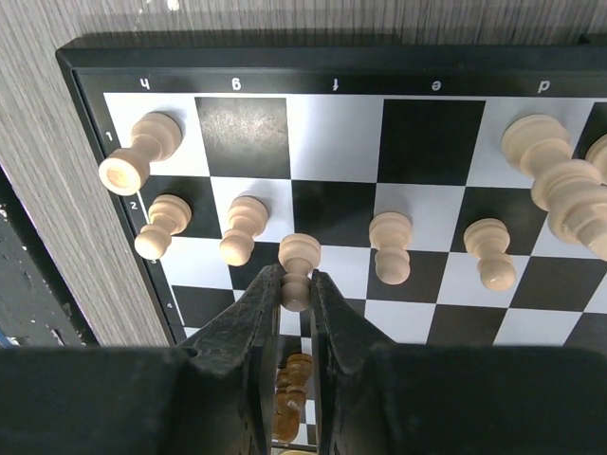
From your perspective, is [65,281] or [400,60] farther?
[65,281]

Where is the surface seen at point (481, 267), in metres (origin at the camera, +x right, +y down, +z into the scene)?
(0.062, 0.014, 0.143)

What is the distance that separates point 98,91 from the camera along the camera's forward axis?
0.462ft

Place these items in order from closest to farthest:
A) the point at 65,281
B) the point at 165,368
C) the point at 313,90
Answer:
1. the point at 165,368
2. the point at 313,90
3. the point at 65,281

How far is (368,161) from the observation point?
145 mm

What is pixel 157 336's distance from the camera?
10.20 inches

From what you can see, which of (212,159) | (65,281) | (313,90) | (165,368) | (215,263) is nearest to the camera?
(165,368)

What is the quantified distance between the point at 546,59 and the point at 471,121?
0.03 m

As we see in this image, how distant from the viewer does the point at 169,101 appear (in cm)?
14.1

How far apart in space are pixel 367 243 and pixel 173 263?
9.1cm

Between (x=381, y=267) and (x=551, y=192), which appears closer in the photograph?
(x=551, y=192)

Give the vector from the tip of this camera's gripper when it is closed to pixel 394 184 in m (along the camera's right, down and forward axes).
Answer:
(0.036, -0.033, 0.001)

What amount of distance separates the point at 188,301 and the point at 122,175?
0.10 meters

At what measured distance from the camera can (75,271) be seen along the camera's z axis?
0.23 meters

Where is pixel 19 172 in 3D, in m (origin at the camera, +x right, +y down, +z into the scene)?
(-0.132, -0.026, 0.189)

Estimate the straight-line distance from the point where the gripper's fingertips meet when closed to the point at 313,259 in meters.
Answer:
0.009

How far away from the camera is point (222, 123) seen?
0.470ft

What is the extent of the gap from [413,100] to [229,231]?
0.252 ft

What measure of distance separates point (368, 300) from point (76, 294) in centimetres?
17.3

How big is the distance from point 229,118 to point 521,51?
93 mm

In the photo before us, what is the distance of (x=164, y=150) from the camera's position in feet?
0.46

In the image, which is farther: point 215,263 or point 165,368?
point 215,263

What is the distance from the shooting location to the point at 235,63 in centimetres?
13.0

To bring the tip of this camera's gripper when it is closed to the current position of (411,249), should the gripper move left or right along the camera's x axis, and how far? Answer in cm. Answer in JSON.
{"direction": "right", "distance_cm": 4.7}

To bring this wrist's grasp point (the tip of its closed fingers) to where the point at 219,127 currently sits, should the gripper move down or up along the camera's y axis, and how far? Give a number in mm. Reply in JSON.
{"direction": "up", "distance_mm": 53}

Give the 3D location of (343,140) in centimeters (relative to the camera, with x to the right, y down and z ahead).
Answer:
(1.4, -3.0, 14.2)

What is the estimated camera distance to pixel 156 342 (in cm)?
26.3
